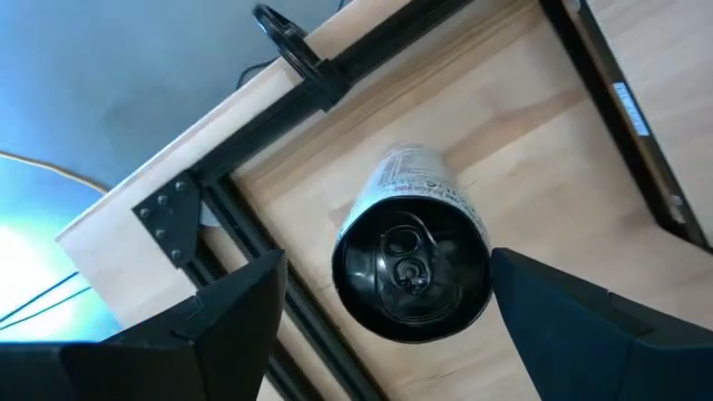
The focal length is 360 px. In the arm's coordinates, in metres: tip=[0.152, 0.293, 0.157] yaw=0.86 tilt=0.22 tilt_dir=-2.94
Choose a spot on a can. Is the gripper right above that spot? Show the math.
Can: at (412, 248)
Going straight down, the gripper lands at: (395, 254)
Error right in the picture ≈ 0.006 m
Error up in the picture ≈ 0.002 m
Picture right, in the arm's axes = (cos(yaw), sin(yaw)) = (cos(0.86), sin(0.86)) = (0.652, 0.758)
Picture up, in the arm's axes = (-sin(yaw), cos(yaw)) = (-0.758, 0.652)
Move = error right × picture right + error up × picture up = 0.006 × (0.652, 0.758) + 0.002 × (-0.758, 0.652) = (0.002, 0.006) m
Target = tip + move = (0.152, 0.293) + (0.002, 0.006) = (0.154, 0.299) m
Distance to move = √(0.002² + 0.006²) = 0.006 m
Lined up (within 0.02 m)? 0.006 < 0.02, so yes
